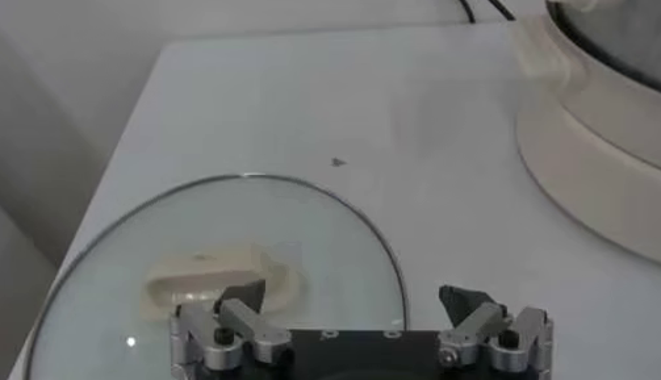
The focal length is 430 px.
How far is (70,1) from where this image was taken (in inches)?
23.40

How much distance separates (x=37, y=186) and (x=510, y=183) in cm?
85.7

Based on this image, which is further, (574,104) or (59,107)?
(59,107)

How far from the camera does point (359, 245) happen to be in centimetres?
37.3

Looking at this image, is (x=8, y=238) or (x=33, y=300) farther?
(x=33, y=300)

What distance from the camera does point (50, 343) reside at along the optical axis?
12.50 inches

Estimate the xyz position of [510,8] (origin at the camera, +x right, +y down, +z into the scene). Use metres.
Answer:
(0.267, -0.268, 0.634)

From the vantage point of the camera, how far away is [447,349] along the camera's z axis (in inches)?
5.88

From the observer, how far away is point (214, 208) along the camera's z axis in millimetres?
406

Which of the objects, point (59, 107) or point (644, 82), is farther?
point (59, 107)

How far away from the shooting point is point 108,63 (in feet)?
2.17

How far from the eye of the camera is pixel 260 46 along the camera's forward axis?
62.1cm

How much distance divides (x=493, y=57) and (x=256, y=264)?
45.6 centimetres

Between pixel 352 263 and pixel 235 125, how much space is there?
0.763 feet

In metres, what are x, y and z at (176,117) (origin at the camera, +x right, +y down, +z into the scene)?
(-0.183, -0.086, 0.514)

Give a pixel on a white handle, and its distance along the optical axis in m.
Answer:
(217, 272), 0.286 m

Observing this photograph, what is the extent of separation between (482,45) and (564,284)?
0.38 meters

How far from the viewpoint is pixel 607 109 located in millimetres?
313
